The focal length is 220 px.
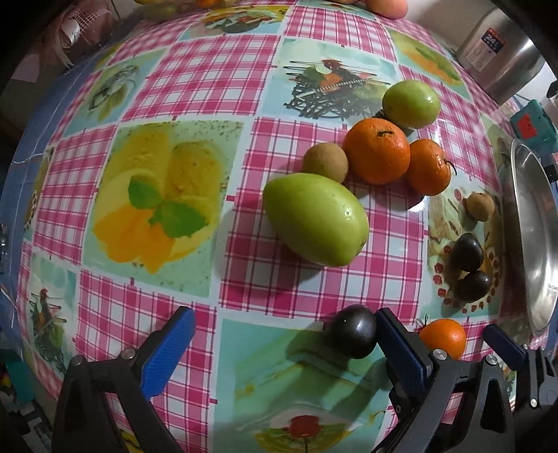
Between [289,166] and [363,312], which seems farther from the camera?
[289,166]

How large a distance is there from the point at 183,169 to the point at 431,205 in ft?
0.56

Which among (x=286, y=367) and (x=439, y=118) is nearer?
(x=286, y=367)

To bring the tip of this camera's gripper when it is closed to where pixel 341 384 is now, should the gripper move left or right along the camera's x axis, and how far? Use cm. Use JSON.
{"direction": "right", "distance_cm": 3.6}

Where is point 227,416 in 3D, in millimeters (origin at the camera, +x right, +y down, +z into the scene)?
(-35, 109, 100)

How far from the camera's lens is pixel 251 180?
12.2cm

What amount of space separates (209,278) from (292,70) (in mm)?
172

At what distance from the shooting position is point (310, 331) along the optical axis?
11.3 cm

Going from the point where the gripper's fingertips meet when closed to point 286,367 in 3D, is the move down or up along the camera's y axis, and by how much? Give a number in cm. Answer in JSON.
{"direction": "down", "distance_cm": 3.5}

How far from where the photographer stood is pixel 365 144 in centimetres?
9.7

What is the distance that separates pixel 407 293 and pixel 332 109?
5.38 inches

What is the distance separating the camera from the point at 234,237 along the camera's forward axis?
11.8 cm

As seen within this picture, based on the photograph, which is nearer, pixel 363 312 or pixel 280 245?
pixel 363 312

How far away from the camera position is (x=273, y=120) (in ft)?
0.42

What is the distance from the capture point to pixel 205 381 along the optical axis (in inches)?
4.10

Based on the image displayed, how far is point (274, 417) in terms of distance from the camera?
0.334ft

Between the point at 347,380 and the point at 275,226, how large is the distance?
10.1 cm

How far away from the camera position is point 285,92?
5.13 inches

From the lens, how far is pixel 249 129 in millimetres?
126

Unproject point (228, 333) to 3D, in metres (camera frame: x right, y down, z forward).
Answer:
(-0.030, 0.049, 0.111)

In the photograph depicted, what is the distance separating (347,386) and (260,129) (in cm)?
17.3

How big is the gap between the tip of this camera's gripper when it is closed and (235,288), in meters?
0.03

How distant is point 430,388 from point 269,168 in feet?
0.44

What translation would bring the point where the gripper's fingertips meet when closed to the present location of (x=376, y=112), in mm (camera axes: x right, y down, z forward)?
(73, -138, 1)

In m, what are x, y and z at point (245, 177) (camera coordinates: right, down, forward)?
(-0.022, -0.041, 0.122)
